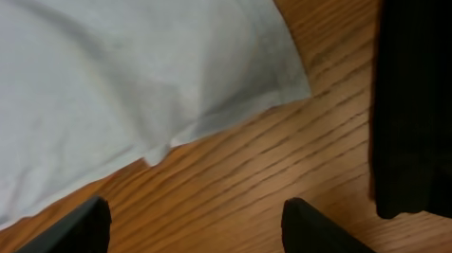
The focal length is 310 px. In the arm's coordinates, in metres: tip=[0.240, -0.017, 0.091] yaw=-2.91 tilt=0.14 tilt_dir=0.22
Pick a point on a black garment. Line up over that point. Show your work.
Black garment: pixel (437, 111)
Spot straight below the gripper: (219, 89)
Gap right in the image: about 0.114 m
Gap up in the image: about 0.001 m
Image right, in the arm's axes = (cos(yaw), sin(yaw)) = (cos(-2.91), sin(-2.91)) = (-0.973, -0.230)
Image up, in the arm's axes = (-sin(yaw), cos(yaw)) = (0.230, -0.973)
Move = gap right * image right + gap up * image up = 0.114 * (-0.973, -0.230) + 0.001 * (0.230, -0.973) = (-0.111, -0.027) m
Target = tip + move = (0.240, -0.017) + (-0.111, -0.027) = (0.129, -0.044) m
Distance to move = sqrt((-0.111)^2 + (-0.027)^2) = 0.114 m
Lined up before moving (within 0.02 m)? 0.114 >= 0.02, so no
